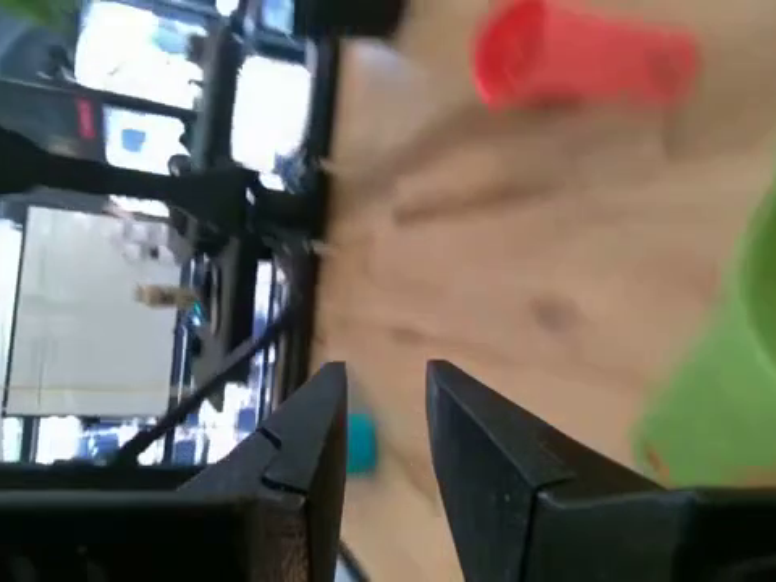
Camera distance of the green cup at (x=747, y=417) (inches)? 7.3 in
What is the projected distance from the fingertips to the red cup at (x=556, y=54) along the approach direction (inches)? 7.7 in
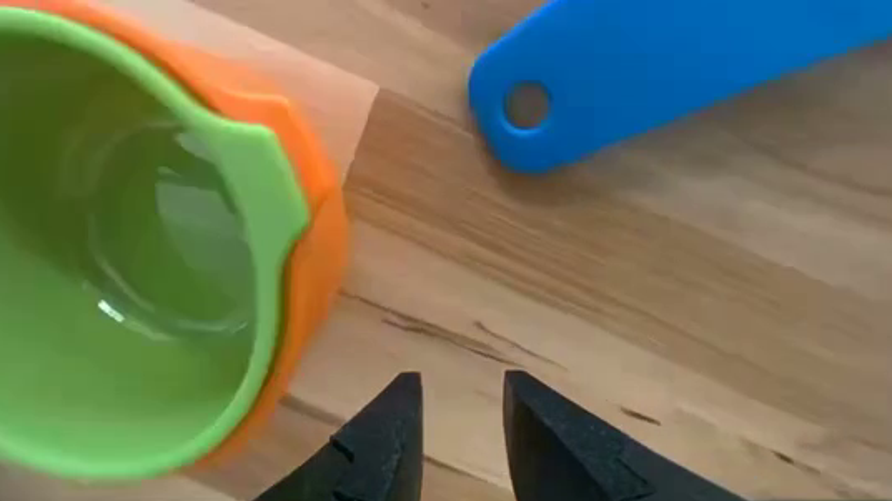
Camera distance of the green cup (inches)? 5.3 in
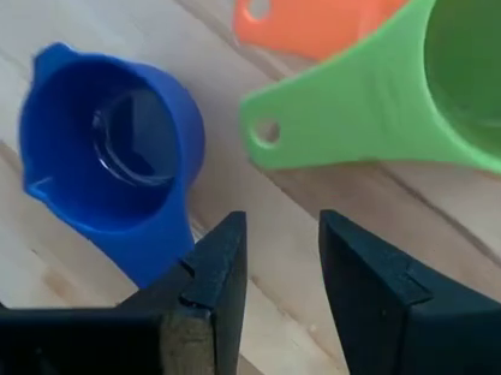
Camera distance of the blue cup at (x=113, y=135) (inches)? 8.0 in
